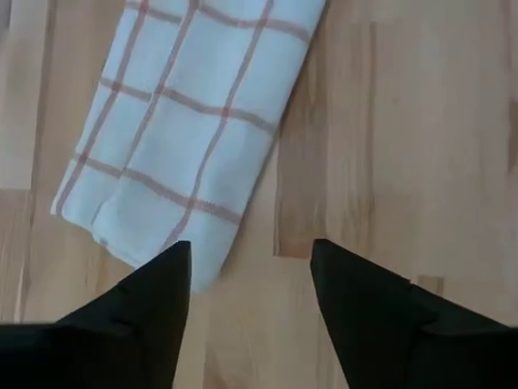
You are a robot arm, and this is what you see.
[request] Lateral offset, tool tip to the strip @ (179, 228)?
[reply] 45 mm left
[request] Give the horizontal offset in the image from the fingertips to the towel @ (207, 54).
[reply] 24 mm left
[request] tcp to the towel @ (207, 54) along the approach axis, how far
[reply] About 200 mm
[request] How much up or down, in gripper terms, separates the jaws' aim from the towel @ (207, 54)?
[reply] 68 mm up
[request] What's the approach distance from the fingertips to the strip @ (179, 228)?
[reply] About 151 mm
